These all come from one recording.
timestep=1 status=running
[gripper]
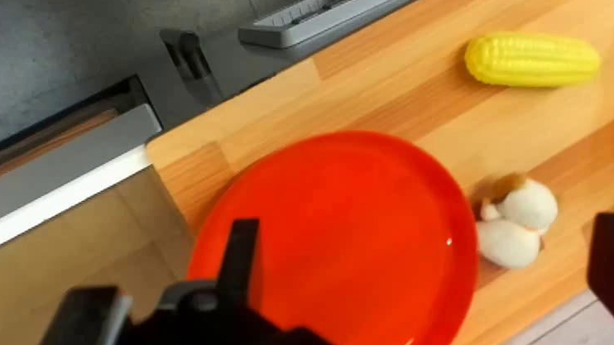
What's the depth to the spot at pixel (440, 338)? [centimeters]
39.2 centimetres
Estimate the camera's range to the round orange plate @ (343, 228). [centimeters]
36.8 centimetres
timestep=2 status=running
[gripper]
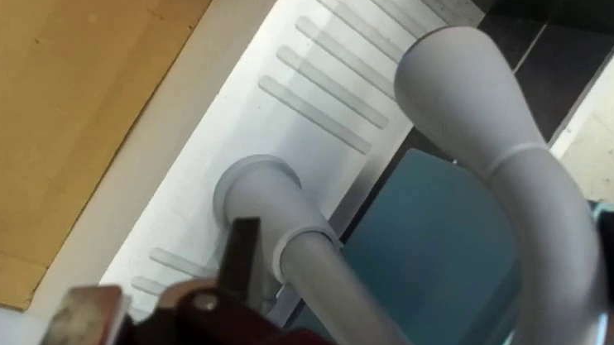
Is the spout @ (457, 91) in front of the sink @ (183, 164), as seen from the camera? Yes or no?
yes
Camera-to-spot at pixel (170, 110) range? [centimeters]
36.7 centimetres
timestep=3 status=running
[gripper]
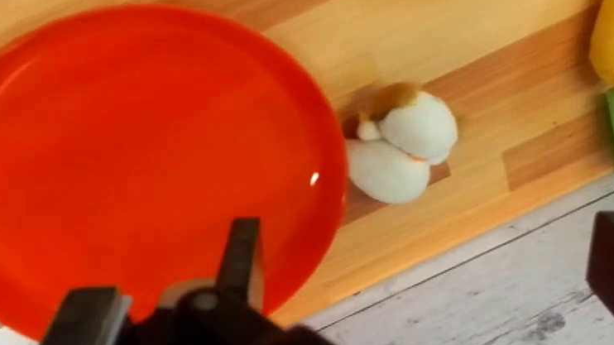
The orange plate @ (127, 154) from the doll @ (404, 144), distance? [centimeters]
12.7 centimetres
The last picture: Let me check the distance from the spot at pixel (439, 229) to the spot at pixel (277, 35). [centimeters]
15.0 centimetres
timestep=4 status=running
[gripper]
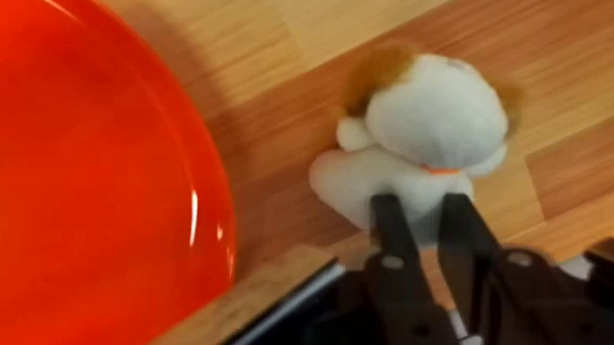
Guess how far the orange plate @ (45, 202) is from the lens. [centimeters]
19.2 centimetres
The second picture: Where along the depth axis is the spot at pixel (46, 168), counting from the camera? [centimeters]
38.5 centimetres
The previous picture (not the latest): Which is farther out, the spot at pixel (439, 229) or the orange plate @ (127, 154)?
the spot at pixel (439, 229)
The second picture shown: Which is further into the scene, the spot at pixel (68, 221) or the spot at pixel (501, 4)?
the spot at pixel (68, 221)
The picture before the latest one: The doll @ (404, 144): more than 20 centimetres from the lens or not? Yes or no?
yes
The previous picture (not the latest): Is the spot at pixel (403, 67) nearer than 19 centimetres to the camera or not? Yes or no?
no
